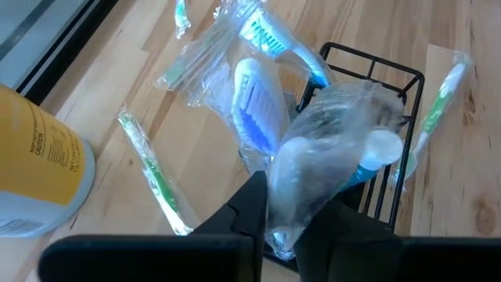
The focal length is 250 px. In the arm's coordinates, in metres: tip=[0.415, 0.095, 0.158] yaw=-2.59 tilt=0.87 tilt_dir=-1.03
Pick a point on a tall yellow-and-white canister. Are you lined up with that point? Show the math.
Tall yellow-and-white canister: at (39, 157)
Going straight down, the gripper lands at: (275, 187)
Offset right in the picture ≈ -0.165 m
Offset up in the picture ≈ 0.045 m
Picture right, in the arm's axes = (cos(yaw), sin(yaw)) = (cos(-2.59), sin(-2.59)) = (-0.852, -0.524)
Picture up, in the arm's axes = (-sin(yaw), cos(yaw)) = (0.524, -0.852)
Move = offset right × picture right + offset up × picture up = -0.165 × (-0.852, -0.524) + 0.045 × (0.524, -0.852) = (0.164, 0.048) m
Goal = tip + move = (0.415, 0.095) + (0.164, 0.048) = (0.579, 0.143) m
Length of the move = √(0.164² + 0.048²) = 0.171 m
Lined up (within 0.02 m)? 0.171 ≥ 0.02, so no
